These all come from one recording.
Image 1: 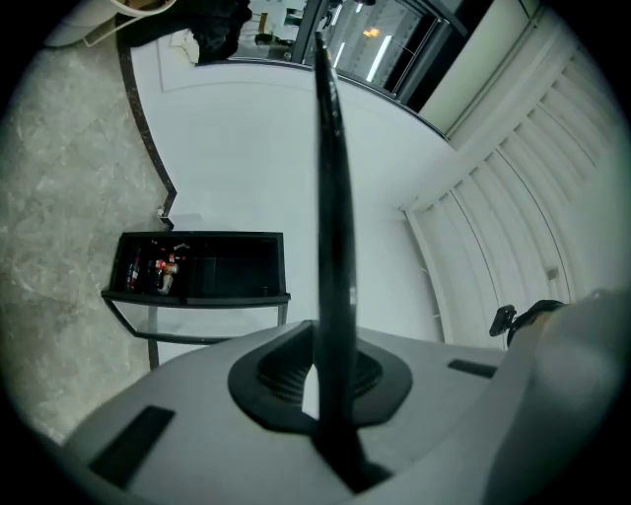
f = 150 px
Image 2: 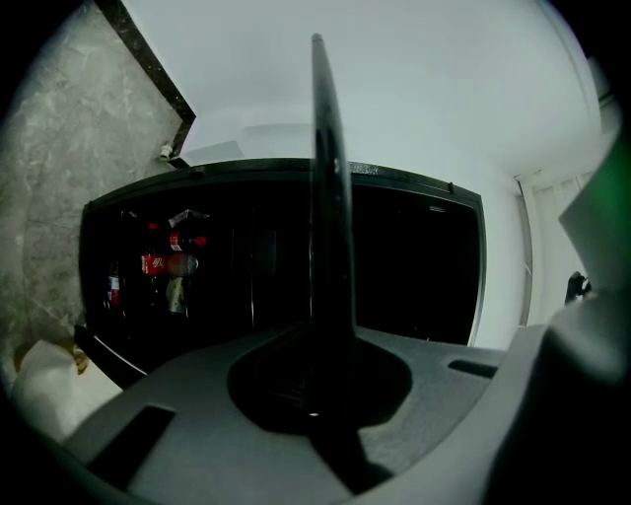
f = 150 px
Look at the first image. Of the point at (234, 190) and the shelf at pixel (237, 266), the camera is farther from the point at (234, 190).
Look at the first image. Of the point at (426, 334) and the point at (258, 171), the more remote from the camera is the point at (426, 334).
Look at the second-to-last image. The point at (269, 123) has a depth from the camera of 0.75 m.
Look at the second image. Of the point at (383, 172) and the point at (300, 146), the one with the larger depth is the point at (300, 146).
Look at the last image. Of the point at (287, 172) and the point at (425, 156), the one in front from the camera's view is the point at (287, 172).
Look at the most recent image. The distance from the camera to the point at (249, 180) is 0.17 m.
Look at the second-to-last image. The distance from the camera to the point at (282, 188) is 1.28 m.
